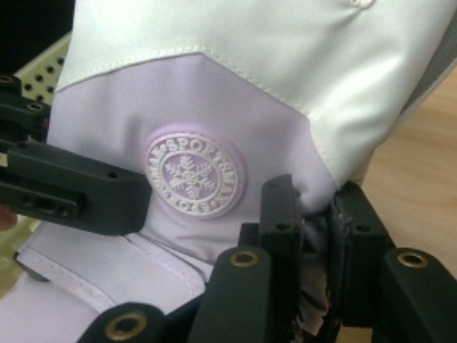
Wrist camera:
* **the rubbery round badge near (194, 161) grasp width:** 0.027 m
